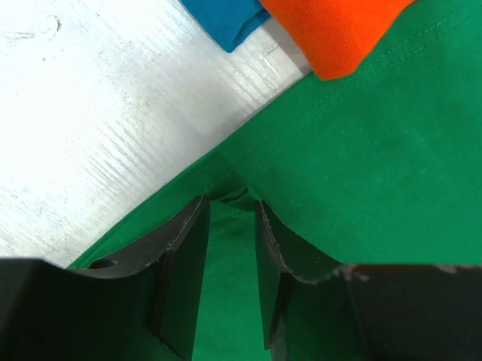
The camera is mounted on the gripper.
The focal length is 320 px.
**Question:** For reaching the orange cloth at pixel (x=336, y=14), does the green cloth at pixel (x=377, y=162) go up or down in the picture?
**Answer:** up

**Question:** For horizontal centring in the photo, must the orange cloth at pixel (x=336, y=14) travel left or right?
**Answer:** left

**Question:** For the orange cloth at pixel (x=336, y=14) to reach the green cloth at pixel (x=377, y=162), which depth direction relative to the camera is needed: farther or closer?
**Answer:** farther

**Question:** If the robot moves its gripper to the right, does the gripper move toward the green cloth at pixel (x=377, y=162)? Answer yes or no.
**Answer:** yes

